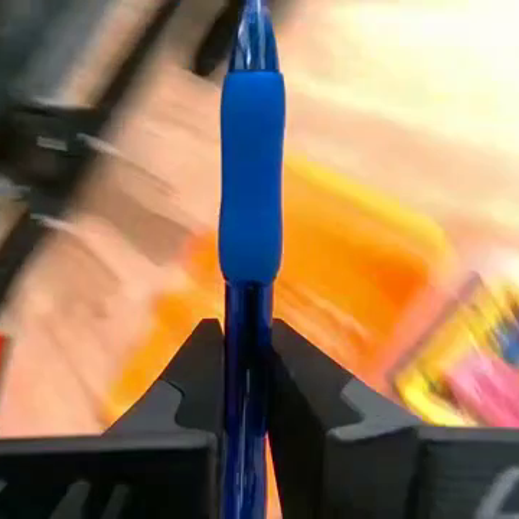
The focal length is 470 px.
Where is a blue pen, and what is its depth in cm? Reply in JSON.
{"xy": [251, 172], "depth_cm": 8.4}
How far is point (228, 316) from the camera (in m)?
0.09
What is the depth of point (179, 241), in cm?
40.6
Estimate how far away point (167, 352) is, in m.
0.37
